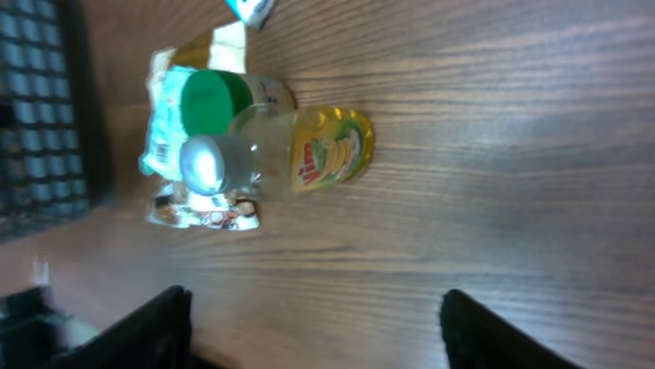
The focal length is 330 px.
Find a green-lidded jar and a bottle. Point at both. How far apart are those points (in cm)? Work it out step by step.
Green-lidded jar: pixel (219, 91), depth ≈ 25.8 cm
Bottle: pixel (290, 152), depth ≈ 19.4 cm
Gap in the image plane ≈ 8.1 cm
Depth gap = 25.8 - 19.4 = 6.4 cm
Distance = sqrt(gap in the image plane^2 + depth gap^2) = sqrt(8.1^2 + 6.4^2) = 10.3 cm
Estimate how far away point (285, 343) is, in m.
0.381
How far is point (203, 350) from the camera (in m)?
0.474
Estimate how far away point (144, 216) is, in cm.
50.2
